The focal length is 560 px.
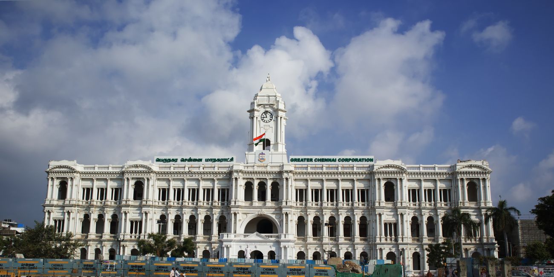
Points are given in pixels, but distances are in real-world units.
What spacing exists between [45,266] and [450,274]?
4771 centimetres

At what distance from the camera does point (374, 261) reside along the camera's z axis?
75.4 meters

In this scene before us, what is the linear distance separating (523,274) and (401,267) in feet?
44.5

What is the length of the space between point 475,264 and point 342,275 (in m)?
15.9

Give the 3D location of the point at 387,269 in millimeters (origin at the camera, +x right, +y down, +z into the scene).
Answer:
(11888, 14072, 60156)

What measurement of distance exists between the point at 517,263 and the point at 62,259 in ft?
197

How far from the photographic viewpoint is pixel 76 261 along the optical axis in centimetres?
6531

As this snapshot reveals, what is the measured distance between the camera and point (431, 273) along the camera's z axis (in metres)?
75.5

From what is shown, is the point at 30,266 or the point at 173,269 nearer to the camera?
the point at 173,269

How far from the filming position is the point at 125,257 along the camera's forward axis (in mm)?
74812

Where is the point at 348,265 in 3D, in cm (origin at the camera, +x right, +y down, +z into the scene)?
(918, 1623, 7125)

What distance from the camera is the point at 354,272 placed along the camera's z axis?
67125 millimetres

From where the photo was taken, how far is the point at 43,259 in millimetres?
64375

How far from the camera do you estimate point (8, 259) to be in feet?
209

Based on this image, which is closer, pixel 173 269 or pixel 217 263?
pixel 173 269

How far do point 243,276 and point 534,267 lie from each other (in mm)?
32957

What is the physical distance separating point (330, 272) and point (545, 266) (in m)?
24.6

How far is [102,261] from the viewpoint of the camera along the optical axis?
63656 millimetres

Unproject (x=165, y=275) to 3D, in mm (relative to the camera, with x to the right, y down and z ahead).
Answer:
(-12288, 15131, 61469)

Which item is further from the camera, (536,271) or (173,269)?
(536,271)

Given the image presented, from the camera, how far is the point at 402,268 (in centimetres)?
6744
